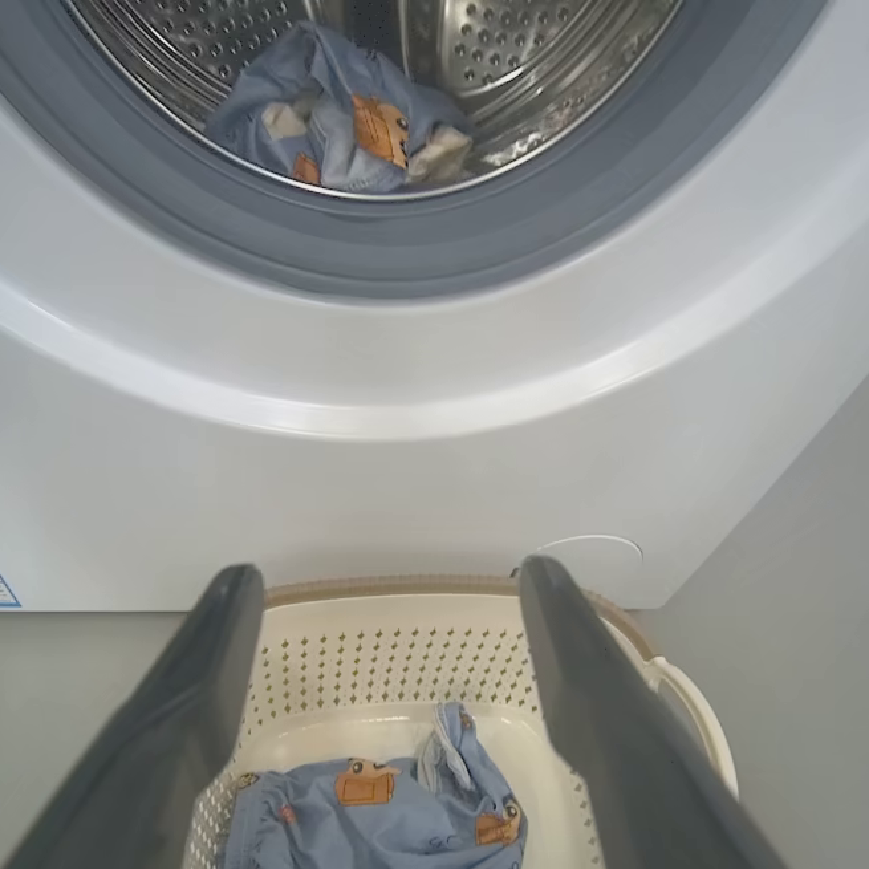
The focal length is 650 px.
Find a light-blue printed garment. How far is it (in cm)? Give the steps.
Pixel: (372, 867)
Edges: (231, 829), (526, 829)
Size in the image = 526 - 231 = 295 px
Physical size ≈ 17.2 cm
Distance from the camera = focal length × physical size / size in the image = 650 × 17.2 / 295 = 37.9 cm
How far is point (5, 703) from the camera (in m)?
0.444
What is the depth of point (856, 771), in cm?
48.9
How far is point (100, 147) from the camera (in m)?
0.252
